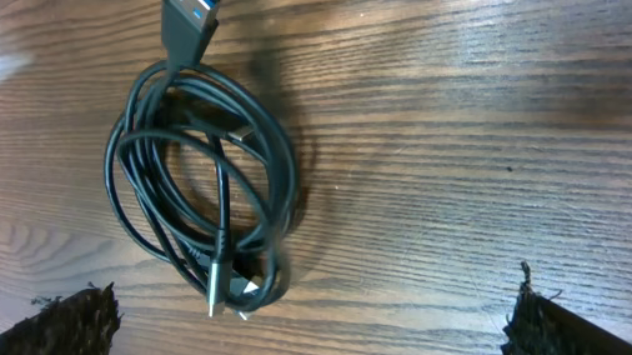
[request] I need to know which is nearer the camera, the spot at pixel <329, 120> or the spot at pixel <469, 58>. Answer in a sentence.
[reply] The nearer one is the spot at pixel <469, 58>.
